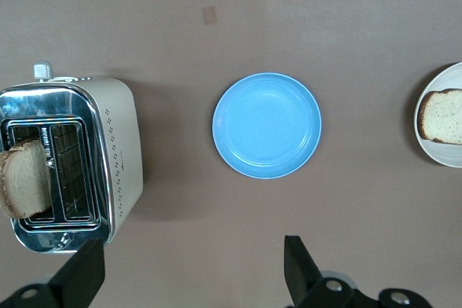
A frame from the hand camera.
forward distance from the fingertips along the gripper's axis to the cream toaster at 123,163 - 313 millimeters.
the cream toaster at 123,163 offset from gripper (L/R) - Left by 134 millimeters.
